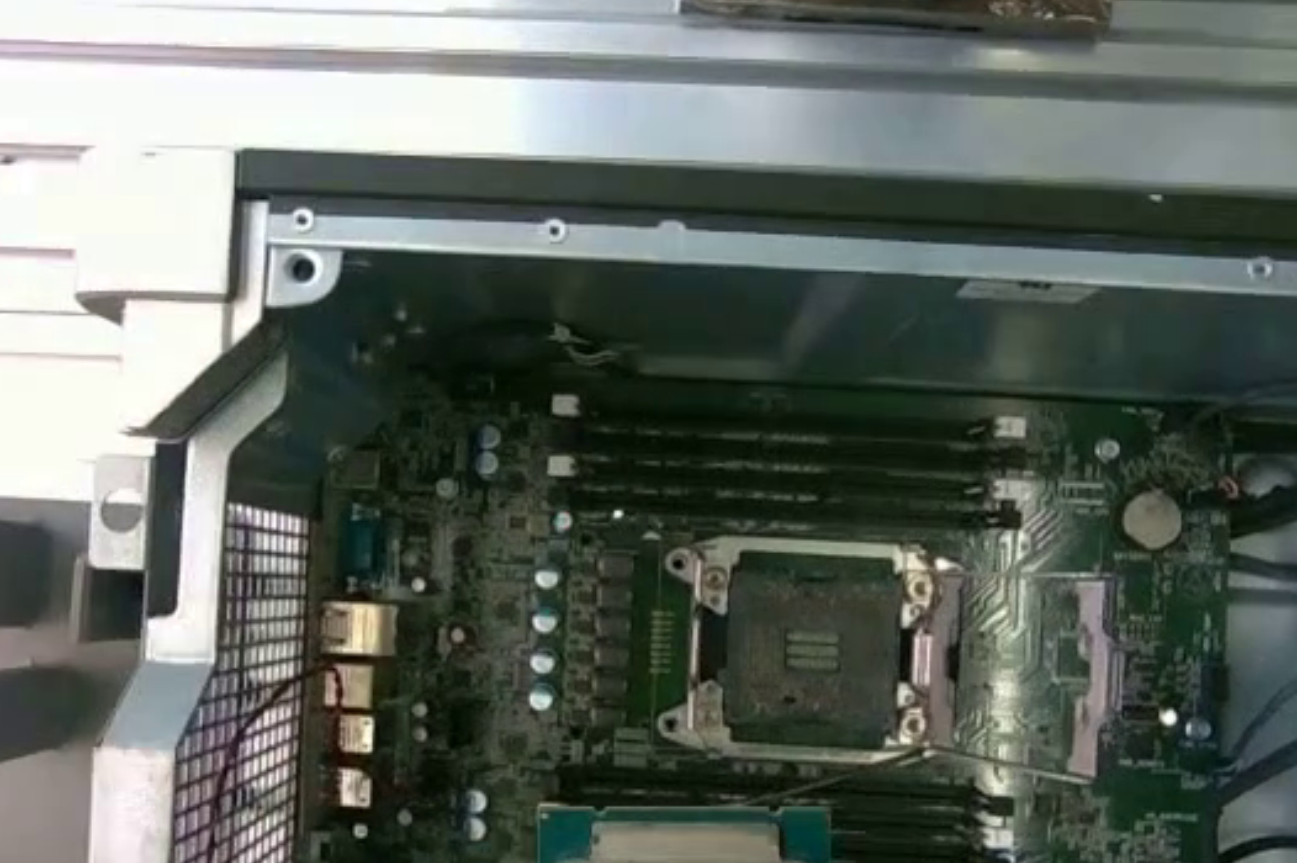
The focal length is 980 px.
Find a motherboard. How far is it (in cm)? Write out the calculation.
Pixel: (928, 617)
Opposite edges: (332, 676), (1214, 730)
Size in pixels = √((1214 - 332)² + (730 - 676)²) = 884 px
True size ≈ 29.8 cm
Distance from the camera = focal length × true size / size in pixels = 980 × 29.8 / 884 = 33.0 cm
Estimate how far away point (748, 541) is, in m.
0.339
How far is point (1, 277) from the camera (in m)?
0.365
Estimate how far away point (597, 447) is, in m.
0.339
